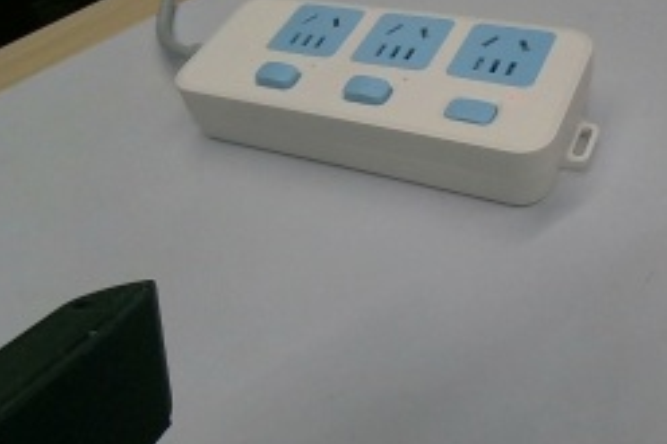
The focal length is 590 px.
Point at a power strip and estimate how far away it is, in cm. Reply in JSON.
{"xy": [431, 98], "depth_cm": 21.5}
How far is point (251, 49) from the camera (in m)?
0.252
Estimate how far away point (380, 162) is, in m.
0.230
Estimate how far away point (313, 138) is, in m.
0.235
